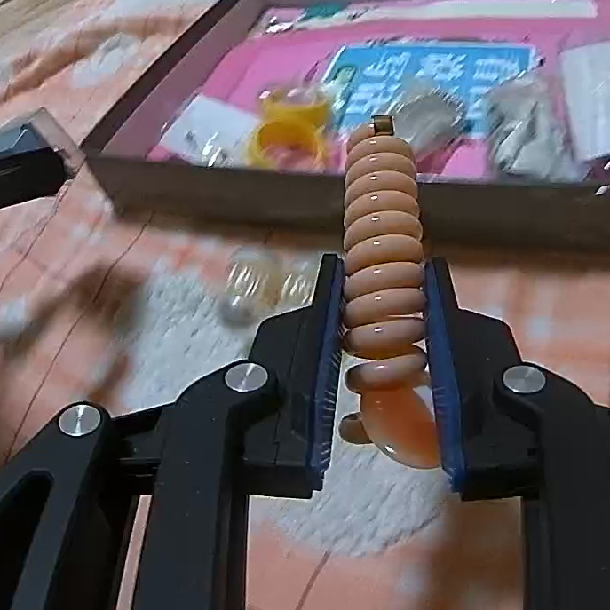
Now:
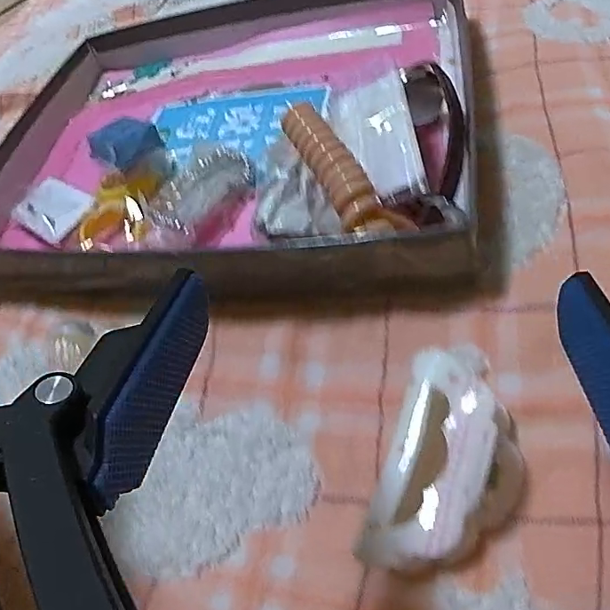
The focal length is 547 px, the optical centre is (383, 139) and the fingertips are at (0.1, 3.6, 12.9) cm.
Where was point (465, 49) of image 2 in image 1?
out of view
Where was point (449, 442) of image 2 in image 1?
out of view
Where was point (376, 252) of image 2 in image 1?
out of view
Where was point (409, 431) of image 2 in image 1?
out of view
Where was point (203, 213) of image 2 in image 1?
[414, 150]
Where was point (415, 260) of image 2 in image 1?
out of view
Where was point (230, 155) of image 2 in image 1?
[440, 96]
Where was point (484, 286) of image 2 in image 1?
out of view
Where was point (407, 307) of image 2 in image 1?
out of view
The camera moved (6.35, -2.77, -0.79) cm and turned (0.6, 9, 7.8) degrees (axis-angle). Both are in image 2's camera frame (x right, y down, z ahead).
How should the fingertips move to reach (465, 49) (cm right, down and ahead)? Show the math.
Match in image 1: out of view, so can't triangulate
Depth by eye ≈ 27.7 cm
Right of the camera ≈ 4.3 cm
Down from the camera ≈ -4.7 cm
From the fingertips = (right, down, depth) − fingertips = (4.3, -4.7, 27.7) − (0.1, 3.6, 12.9) = (4.2, -8.3, 14.8) cm
Between the fingers? no
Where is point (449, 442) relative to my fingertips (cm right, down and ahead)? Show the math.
Match in image 1: out of view, so can't triangulate
Depth by eye ≈ 14.7 cm
Right of the camera ≈ 2.0 cm
Down from the camera ≈ 9.2 cm
From the fingertips = (right, down, depth) − fingertips = (2.0, 9.2, 14.7) − (0.1, 3.6, 12.9) = (1.9, 5.6, 1.8) cm
Between the fingers? no
